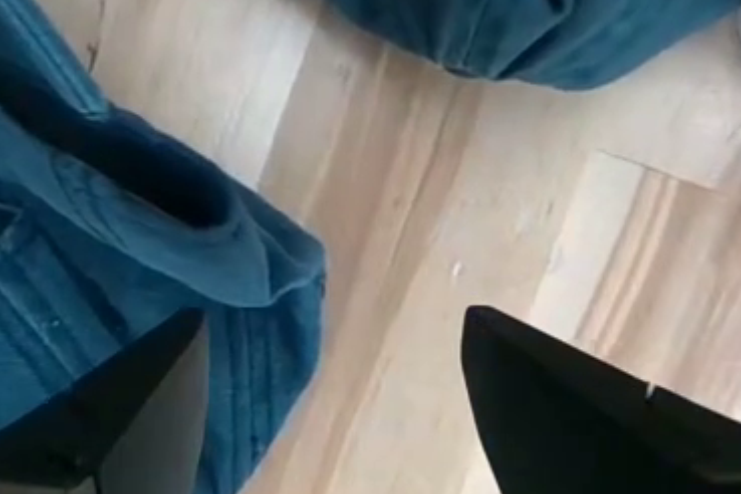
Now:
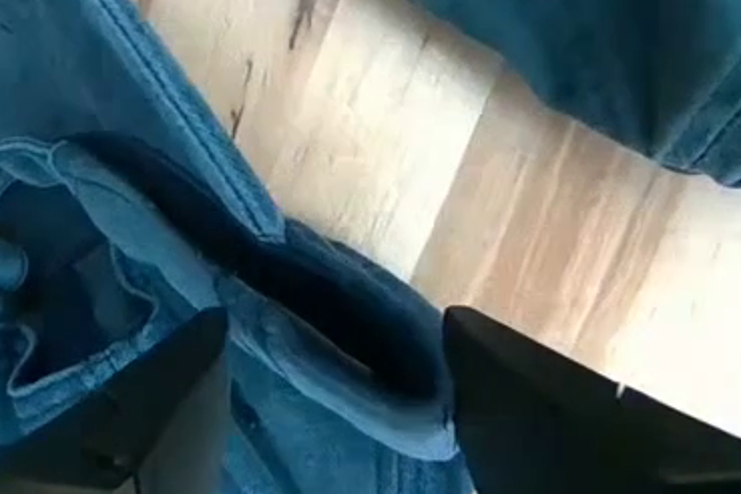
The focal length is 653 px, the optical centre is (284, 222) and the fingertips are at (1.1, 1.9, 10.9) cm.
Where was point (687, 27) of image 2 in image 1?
out of view
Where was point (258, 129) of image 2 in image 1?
[113, 61]
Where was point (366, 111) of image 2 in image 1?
[209, 43]
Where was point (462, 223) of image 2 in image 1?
[298, 139]
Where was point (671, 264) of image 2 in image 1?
[473, 164]
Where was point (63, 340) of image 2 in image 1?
out of view
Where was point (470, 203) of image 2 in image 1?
[304, 122]
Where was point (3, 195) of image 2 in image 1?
out of view
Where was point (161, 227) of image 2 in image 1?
[10, 127]
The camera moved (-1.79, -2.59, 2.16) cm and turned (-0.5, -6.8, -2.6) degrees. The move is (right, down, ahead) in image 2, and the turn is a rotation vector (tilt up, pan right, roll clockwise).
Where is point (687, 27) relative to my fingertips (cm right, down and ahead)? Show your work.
In image 1: out of view, so can't triangulate
Estimated depth: about 11.3 cm
Right of the camera = (x - centre x) * depth / focal length = (687 - 284) * 11.3 / 653 = 7.0 cm
Down from the camera = (y - centre y) * depth / focal length = (27 - 222) * 11.3 / 653 = -3.4 cm
Offset = (right, down, depth) - fingertips = (7.0, -3.4, 11.3) - (1.1, 1.9, 10.9) = (5.9, -5.3, 0.4) cm
Between the fingers? no
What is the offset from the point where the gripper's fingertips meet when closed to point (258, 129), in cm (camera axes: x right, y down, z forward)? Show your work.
In image 1: (113, 61)
Lens distortion: small
Corrected for the turn = (113, 61) rotated by (0.5, 6.8, 2.6) degrees = (201, 53)
Parallax in y = 53 - 129 = -76 px
Pixels from centre = 53 - 222 = -169 px
Depth = (focal length * move down - pixels from centre * move ahead) / parallax = (653 * (-2.59) - (-169) * 2.16) / (-76) = (-1691.27 - (-365.04)) / (-76) = -1326.23 / (-76) = 17.5 cm
Right of the camera = (x - centre x) * depth / focal length = (258 - 284) * 17.5 / 653 = -0.7 cm
Down from the camera = (y - centre y) * depth / focal length = (129 - 222) * 17.5 / 653 = -2.5 cm
Offset = (right, down, depth) - fingertips = (-0.7, -2.5, 17.5) - (1.1, 1.9, 10.9) = (-1.8, -4.4, 6.6) cm
Between the fingers? no
